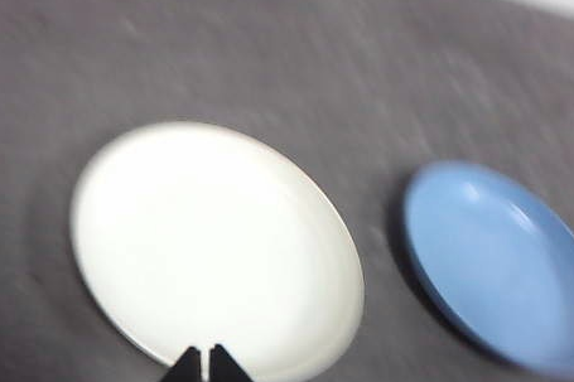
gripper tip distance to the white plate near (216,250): 278 millimetres
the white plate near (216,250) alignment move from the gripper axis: 6 millimetres to the right / 86 millimetres down
